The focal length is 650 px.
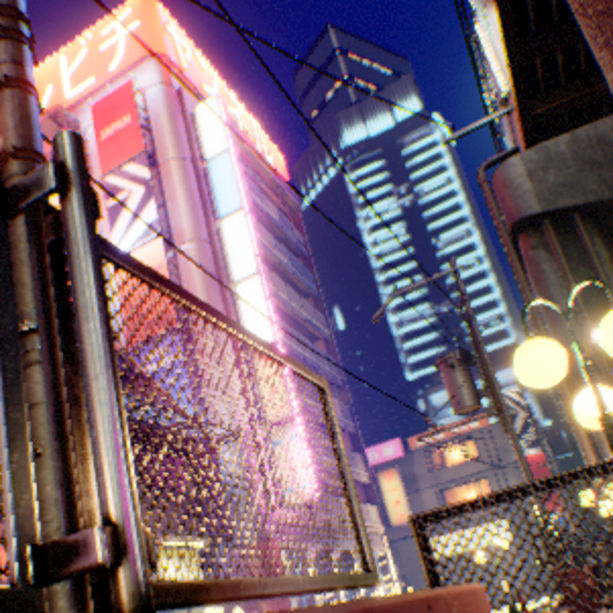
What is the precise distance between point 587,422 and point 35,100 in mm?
3620

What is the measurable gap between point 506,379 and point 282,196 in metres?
41.7

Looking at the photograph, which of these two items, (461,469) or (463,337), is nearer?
(461,469)

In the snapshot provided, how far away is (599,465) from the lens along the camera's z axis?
322 centimetres

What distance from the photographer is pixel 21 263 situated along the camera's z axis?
9.35ft

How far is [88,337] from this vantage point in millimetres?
1512

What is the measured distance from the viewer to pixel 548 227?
1410cm

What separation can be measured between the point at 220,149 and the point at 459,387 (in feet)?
65.1

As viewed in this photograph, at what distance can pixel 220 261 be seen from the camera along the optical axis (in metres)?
29.6

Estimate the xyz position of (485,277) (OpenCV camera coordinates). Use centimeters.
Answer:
(2092, -262, 7981)

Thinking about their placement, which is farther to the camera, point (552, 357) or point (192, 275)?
point (192, 275)

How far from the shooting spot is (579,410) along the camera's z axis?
162 inches

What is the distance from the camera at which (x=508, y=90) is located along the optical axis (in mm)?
13059

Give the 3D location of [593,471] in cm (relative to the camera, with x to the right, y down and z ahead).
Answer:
(141, 83, 320)

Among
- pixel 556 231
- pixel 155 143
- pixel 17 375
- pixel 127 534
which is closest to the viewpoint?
pixel 127 534

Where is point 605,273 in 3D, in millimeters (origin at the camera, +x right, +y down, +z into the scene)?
(5881, -507, 13530)

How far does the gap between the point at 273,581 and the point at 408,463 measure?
47.1 m

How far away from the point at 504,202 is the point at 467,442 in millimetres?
35183

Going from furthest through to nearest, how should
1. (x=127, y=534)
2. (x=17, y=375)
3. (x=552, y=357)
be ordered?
(x=552, y=357), (x=17, y=375), (x=127, y=534)

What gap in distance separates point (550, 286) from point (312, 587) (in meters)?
12.5

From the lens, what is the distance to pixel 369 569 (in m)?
3.19

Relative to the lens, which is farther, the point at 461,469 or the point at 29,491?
the point at 461,469

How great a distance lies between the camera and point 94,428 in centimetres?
141
